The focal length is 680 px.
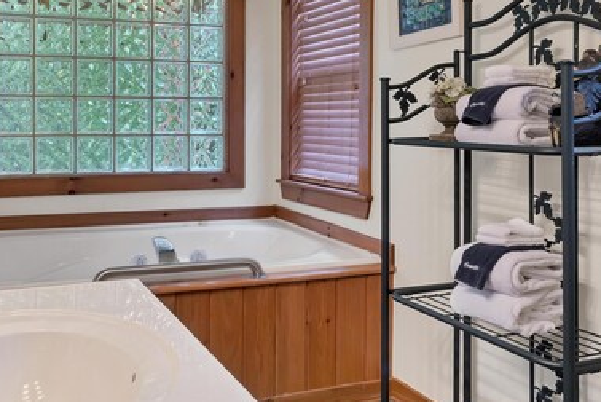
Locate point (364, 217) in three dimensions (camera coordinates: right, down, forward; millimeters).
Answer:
(286, 72, 3099)

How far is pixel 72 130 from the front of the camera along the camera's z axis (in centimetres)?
358

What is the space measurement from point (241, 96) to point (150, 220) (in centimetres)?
89

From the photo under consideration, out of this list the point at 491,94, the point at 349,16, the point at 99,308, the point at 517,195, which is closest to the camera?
the point at 99,308

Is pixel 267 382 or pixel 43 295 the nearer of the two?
pixel 43 295

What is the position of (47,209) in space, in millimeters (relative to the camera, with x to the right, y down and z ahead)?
(-1355, 46, 3570)

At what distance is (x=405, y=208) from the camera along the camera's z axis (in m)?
2.80

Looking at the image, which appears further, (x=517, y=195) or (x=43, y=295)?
(x=517, y=195)

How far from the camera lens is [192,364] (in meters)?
1.12

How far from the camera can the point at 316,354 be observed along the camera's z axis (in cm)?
280

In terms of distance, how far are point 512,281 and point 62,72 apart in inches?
105

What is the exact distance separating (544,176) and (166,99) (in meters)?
2.30

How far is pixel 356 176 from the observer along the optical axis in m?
3.19

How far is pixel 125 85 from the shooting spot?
12.0 ft

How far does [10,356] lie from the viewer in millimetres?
1307

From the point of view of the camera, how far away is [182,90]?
150 inches

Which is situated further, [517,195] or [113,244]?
[113,244]

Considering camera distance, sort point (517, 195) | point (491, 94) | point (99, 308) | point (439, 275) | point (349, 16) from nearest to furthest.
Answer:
point (99, 308) → point (491, 94) → point (517, 195) → point (439, 275) → point (349, 16)

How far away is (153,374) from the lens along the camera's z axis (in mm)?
1093

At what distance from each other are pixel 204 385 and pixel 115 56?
2930mm

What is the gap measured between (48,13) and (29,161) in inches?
31.3

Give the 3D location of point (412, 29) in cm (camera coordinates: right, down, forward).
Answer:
(44, -68, 266)

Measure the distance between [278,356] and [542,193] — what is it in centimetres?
123
